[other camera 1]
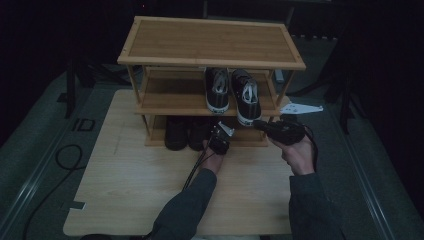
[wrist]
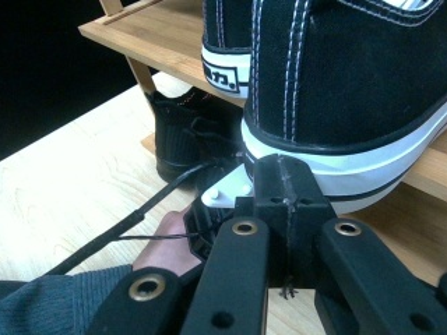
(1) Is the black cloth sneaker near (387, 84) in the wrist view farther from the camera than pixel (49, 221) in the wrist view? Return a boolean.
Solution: False
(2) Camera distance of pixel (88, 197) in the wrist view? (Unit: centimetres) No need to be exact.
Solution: Pixel (88, 197) in the wrist view sits about 44cm away.
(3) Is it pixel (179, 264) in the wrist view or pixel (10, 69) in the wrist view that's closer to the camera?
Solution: Pixel (179, 264) in the wrist view is in front.
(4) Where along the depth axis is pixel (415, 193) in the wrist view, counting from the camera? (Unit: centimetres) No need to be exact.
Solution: Looks like 33cm.
